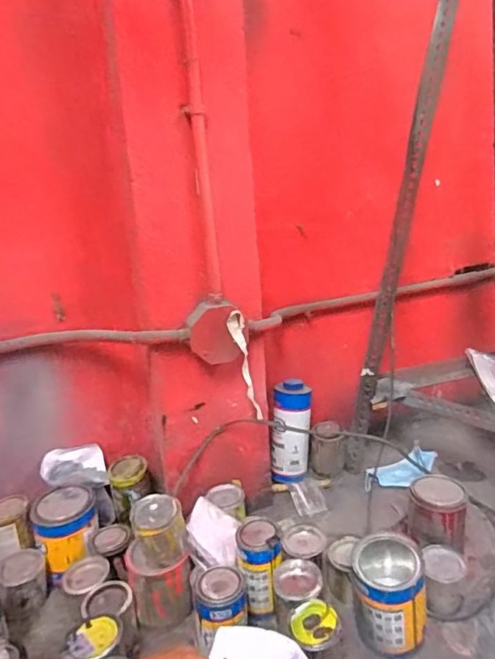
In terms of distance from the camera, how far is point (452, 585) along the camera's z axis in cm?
83.3

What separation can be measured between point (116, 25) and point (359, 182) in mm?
556

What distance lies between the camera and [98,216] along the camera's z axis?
3.027 ft

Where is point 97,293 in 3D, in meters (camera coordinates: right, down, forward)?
(-0.266, -0.073, 0.945)

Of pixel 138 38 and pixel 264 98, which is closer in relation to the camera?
pixel 138 38

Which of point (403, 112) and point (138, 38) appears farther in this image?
point (403, 112)

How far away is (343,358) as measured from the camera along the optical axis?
1186 millimetres

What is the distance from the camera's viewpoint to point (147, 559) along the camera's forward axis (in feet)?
2.722

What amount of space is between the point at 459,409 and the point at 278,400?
1.185ft

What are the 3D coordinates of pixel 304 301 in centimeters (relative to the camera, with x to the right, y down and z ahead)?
(12.8, -6.8, 109.3)

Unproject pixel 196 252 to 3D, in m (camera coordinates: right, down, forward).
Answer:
(-0.082, -0.136, 0.854)

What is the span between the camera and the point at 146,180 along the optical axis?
813mm

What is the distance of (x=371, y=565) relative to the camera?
827 mm

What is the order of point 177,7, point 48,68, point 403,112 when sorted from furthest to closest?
point 403,112 → point 48,68 → point 177,7

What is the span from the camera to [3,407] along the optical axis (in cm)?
95.0

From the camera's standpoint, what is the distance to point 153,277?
86.0 cm

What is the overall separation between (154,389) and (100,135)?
45.5 cm

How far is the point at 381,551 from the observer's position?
0.827m

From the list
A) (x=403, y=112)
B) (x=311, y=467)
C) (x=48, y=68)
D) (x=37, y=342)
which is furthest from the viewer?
(x=311, y=467)

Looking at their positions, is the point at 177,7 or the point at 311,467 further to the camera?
the point at 311,467

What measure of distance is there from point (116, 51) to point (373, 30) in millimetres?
528

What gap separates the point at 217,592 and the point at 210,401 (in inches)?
12.30

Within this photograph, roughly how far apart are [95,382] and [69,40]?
59.1 centimetres
